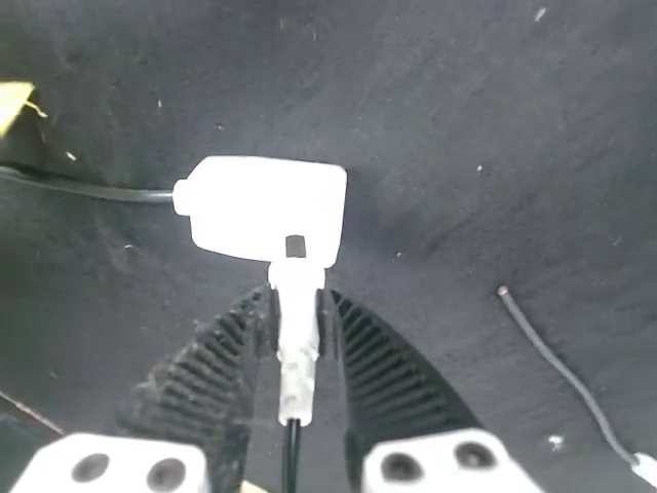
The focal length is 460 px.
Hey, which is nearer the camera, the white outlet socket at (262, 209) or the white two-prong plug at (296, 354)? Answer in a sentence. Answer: Of the white outlet socket at (262, 209) and the white two-prong plug at (296, 354), nearest the camera position is the white two-prong plug.
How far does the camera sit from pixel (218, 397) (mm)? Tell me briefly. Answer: From the lens, pixel (218, 397) is about 89 mm away.
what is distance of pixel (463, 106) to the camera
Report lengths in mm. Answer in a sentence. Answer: Seen from the camera, pixel (463, 106) lies at a depth of 141 mm.
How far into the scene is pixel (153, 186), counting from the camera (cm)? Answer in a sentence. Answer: Relative to the camera, pixel (153, 186) sits at a depth of 16.5 cm.
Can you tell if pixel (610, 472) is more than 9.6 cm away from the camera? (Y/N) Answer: Y
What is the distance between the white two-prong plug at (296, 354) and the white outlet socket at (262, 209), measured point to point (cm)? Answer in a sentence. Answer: Going straight from the white two-prong plug at (296, 354) to the white outlet socket at (262, 209) covers 5.0 cm.
